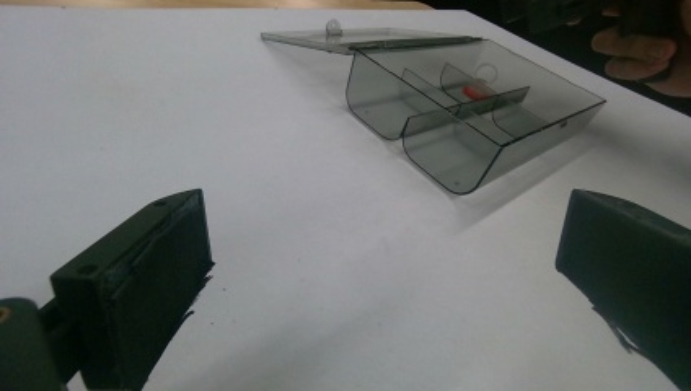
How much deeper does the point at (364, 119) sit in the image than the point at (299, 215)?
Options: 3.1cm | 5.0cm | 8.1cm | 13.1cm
8.1cm
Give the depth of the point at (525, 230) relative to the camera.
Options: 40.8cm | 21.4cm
21.4cm
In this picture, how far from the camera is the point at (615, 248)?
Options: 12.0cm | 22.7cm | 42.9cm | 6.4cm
6.4cm
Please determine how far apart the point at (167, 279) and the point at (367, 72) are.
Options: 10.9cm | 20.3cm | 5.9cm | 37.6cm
20.3cm
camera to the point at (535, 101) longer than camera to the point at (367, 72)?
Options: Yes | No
Yes
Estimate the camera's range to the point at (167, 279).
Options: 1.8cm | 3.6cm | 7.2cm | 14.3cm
7.2cm
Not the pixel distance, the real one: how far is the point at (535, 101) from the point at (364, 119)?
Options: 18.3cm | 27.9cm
18.3cm
